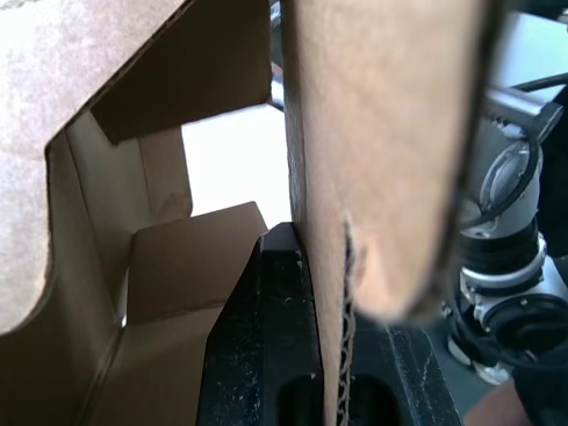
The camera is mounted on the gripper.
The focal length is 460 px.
Determine whether the point at (534, 195) or the point at (369, 290) is closer to the camera.
The point at (369, 290)
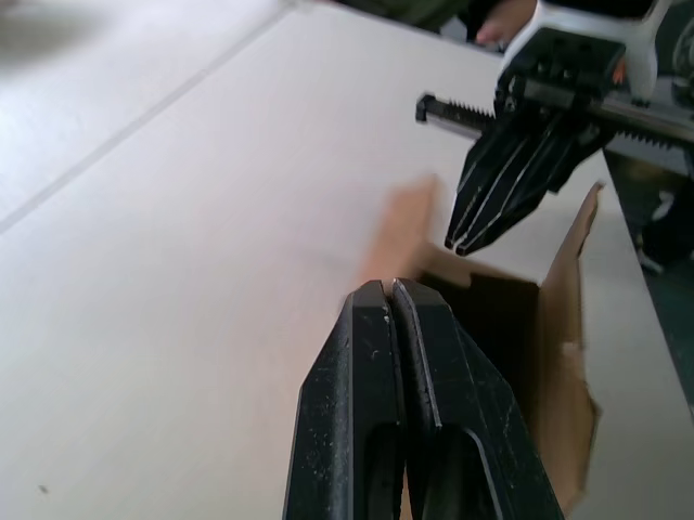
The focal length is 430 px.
Determine whether the point at (561, 152) or the point at (339, 324) is closer to the camera.
The point at (339, 324)
